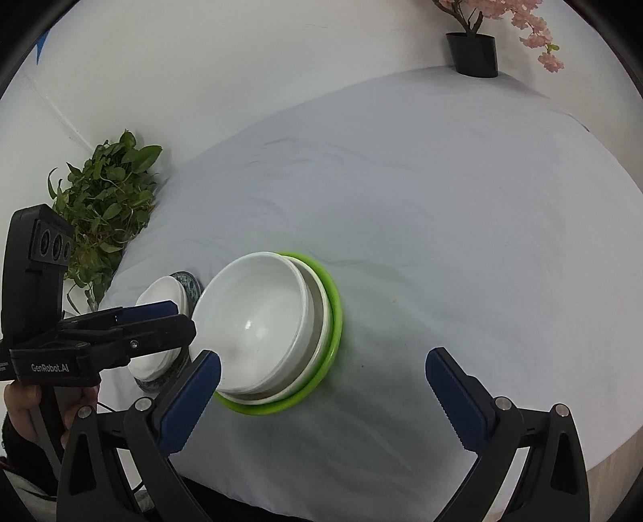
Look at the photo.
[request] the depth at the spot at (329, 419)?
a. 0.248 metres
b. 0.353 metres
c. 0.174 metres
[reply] c
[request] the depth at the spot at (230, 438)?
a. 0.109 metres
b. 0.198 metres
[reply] b
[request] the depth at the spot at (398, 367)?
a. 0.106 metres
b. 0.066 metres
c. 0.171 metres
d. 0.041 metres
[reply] c
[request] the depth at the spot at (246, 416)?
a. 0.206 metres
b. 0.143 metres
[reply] a
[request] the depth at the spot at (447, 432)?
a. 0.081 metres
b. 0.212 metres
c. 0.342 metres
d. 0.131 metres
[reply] d
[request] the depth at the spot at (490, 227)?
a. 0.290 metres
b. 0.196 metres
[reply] b
